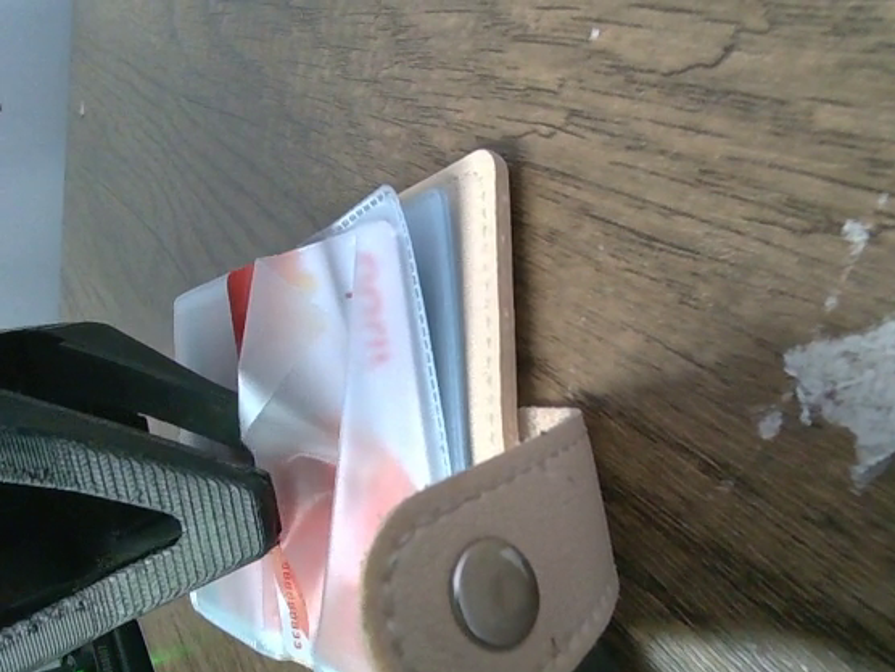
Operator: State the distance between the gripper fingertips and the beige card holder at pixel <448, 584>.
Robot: About 4.4 centimeters.
